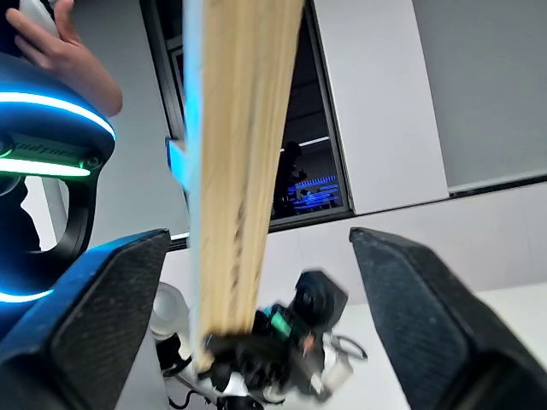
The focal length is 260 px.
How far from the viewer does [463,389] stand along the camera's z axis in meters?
0.05

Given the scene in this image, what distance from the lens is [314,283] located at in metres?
0.22

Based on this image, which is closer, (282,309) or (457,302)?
(457,302)

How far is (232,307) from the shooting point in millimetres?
179

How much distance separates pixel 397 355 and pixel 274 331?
0.15m

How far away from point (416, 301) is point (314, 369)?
0.18 metres

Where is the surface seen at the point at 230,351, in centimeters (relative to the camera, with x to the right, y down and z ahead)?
(-2.9, 9.7, 19.0)

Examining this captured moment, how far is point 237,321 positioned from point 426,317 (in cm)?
15.1

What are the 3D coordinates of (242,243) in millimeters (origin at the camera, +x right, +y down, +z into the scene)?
(-16, 14, 149)

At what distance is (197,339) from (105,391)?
132 mm

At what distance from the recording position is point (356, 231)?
9.5 cm

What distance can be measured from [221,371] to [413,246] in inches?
7.17

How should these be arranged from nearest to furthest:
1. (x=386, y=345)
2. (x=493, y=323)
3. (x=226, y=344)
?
(x=493, y=323), (x=386, y=345), (x=226, y=344)

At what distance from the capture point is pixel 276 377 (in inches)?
7.95

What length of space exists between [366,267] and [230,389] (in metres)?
0.18

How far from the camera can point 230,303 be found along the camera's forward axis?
176 mm

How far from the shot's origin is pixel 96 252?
0.07 meters

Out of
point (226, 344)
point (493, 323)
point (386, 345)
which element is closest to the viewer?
point (493, 323)

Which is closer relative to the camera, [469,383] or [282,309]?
[469,383]

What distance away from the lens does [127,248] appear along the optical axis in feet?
0.23

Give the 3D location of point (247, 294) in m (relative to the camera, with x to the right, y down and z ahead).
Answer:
(-0.016, 0.052, 0.178)

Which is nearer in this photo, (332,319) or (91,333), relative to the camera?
(91,333)

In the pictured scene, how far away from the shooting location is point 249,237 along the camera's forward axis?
14.9cm
